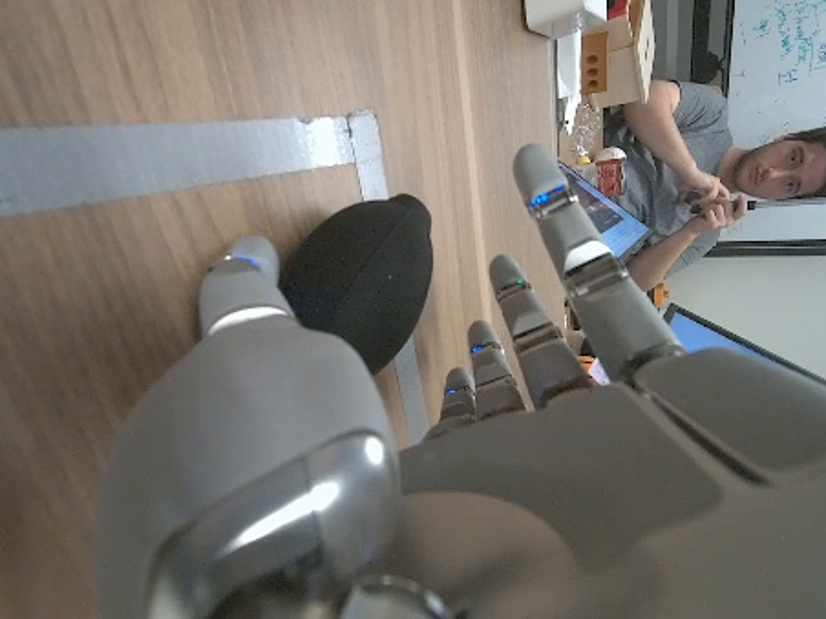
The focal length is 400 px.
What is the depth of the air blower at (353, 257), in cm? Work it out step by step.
Actual span: about 4.8 cm
Edges: (314, 230), (423, 306)
Span in the image = sqrt((423 - 314)^2 + (306 - 230)^2) = 133 px
Depth = focal length * actual span / span in the image = 400 * 4.8 / 133 = 14.4 cm
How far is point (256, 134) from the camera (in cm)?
14.9
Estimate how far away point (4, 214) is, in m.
0.10
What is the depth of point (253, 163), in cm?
14.9
